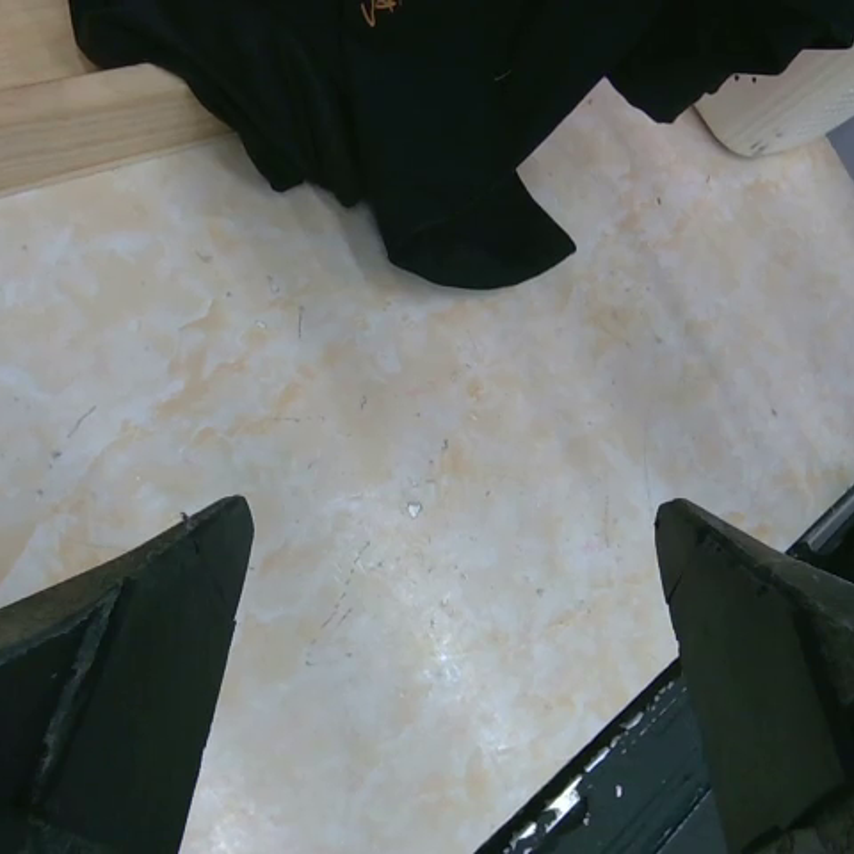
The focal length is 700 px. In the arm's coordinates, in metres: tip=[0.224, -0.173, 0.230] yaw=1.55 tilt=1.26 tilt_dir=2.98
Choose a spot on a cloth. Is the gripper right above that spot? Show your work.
Cloth: pixel (402, 105)
Spot straight below the gripper: (277, 612)
Error right in the picture ~ 0.024 m
Error up in the picture ~ 0.244 m
Picture right, in the arm's axes = (cos(yaw), sin(yaw)) = (cos(1.55), sin(1.55)) = (0.021, 1.000)
Picture up, in the arm's axes = (-sin(yaw), cos(yaw)) = (-1.000, 0.021)
Move = error right * picture right + error up * picture up = 0.024 * (0.021, 1.000) + 0.244 * (-1.000, 0.021) = (-0.243, 0.029) m
Goal = tip + move = (0.224, -0.173) + (-0.243, 0.029) = (-0.019, -0.144) m
Distance to move = sqrt((-0.243)**2 + 0.029**2) = 0.245 m
Lined up (within 0.02 m)? 0.245 >= 0.02, so no
